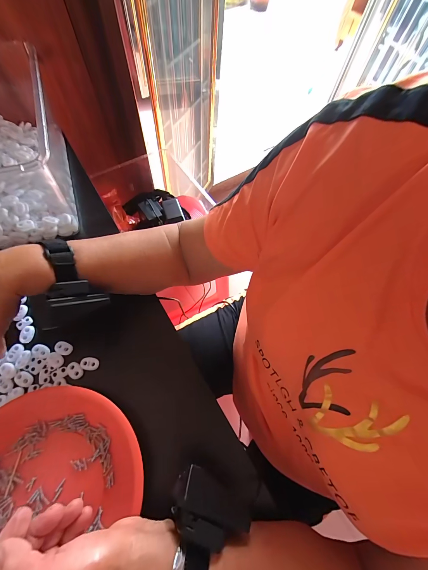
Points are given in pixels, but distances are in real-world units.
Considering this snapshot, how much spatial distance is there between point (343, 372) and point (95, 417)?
267 millimetres

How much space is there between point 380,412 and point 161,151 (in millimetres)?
776

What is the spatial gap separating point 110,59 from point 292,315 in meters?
0.725

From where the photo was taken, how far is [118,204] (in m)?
0.732

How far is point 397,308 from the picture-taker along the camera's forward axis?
167 mm

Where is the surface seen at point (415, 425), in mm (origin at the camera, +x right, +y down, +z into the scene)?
(141, 98, 172)

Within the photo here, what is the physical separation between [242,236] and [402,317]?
0.159m

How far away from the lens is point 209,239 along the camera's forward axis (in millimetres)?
290

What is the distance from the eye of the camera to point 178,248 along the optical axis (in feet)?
1.070

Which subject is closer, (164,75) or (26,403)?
(26,403)

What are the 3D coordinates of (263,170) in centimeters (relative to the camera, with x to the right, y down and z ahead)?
(4.7, -10.9, 23.0)

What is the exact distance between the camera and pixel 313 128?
0.181 m

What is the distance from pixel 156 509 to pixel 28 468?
0.473 ft

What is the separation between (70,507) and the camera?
8.78 inches

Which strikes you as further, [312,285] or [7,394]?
[7,394]

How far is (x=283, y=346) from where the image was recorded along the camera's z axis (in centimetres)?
24.0

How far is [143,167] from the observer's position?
2.460 ft

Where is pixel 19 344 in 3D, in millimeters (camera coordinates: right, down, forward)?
(-250, 76, 319)

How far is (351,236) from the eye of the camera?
177 millimetres

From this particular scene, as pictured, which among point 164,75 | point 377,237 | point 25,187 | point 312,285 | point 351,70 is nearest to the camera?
point 377,237

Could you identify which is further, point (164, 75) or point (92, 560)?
point (164, 75)

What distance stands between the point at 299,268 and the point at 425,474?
0.163m

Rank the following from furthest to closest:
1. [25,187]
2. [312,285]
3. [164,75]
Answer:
[164,75], [25,187], [312,285]
